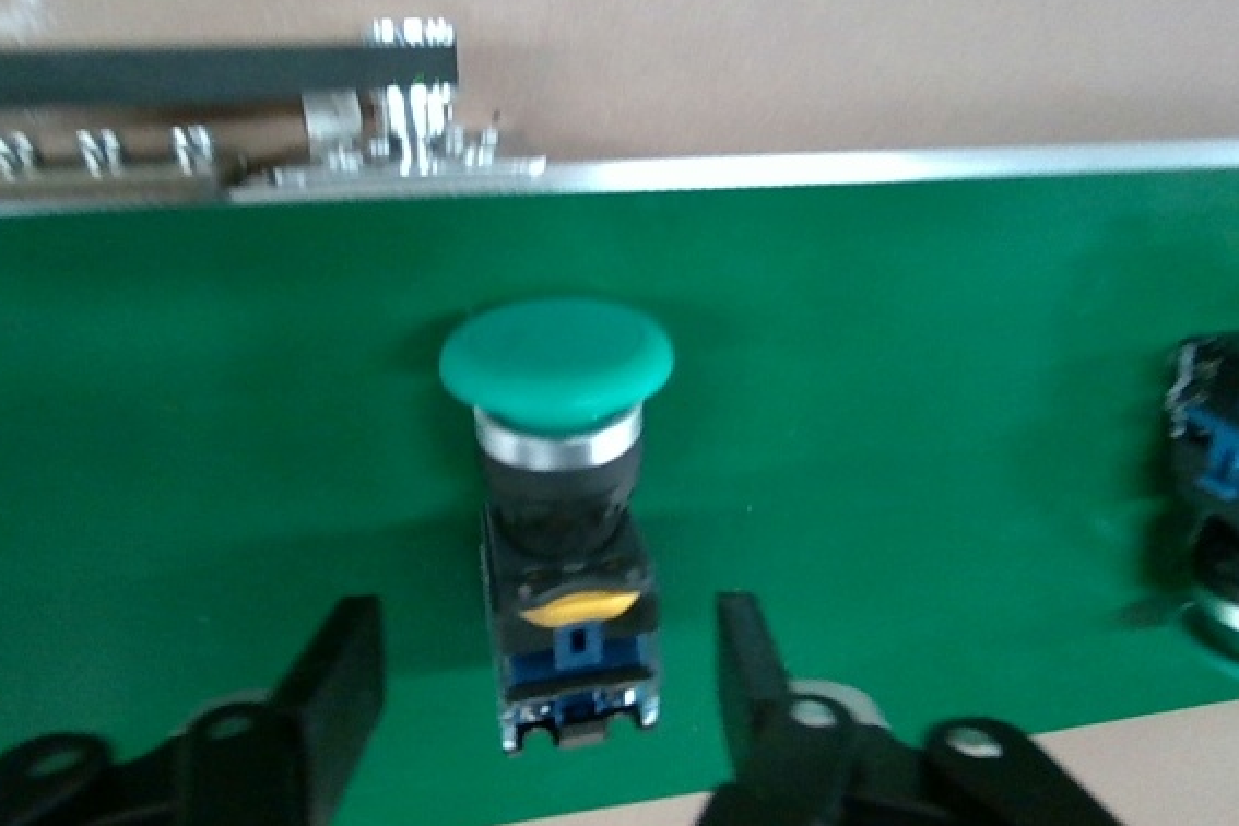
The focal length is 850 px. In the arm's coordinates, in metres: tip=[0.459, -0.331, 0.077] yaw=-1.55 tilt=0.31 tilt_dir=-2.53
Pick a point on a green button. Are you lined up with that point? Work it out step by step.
Green button: pixel (556, 521)
Where the gripper would land: (550, 633)
Offset right in the picture ≈ 0.002 m
Offset up in the picture ≈ 0.031 m
Picture right, in the arm's axes = (cos(yaw), sin(yaw)) = (cos(-1.55), sin(-1.55)) = (0.021, -1.000)
Picture up, in the arm's axes = (-sin(yaw), cos(yaw)) = (1.000, 0.021)
Move = offset right * picture right + offset up * picture up = 0.002 * (0.021, -1.000) + 0.031 * (1.000, 0.021) = (0.031, -0.001) m
Target = tip + move = (0.459, -0.331) + (0.031, -0.001) = (0.490, -0.332) m
Length of the move = sqrt(0.031^2 + (-0.001)^2) = 0.031 m
Lined up (within 0.02 m)? 0.031 >= 0.02, so no
